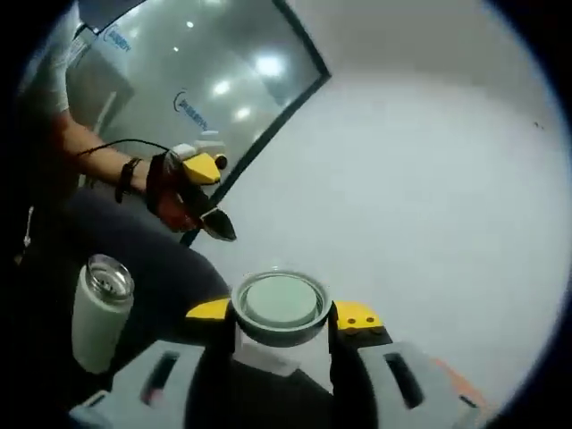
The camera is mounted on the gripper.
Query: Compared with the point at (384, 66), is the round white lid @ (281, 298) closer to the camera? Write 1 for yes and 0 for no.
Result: 1
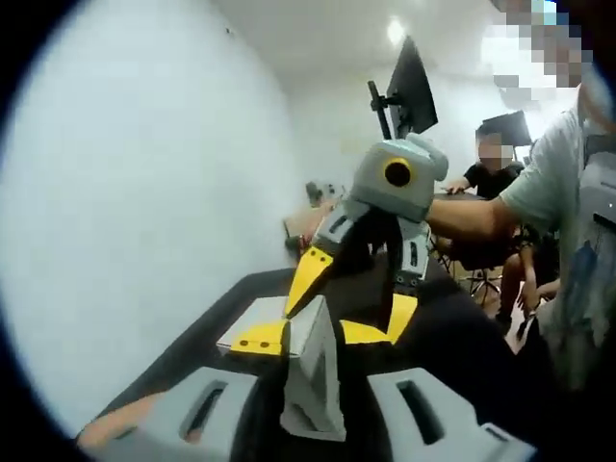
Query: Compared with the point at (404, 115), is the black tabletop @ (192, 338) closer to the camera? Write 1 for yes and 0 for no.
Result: 1
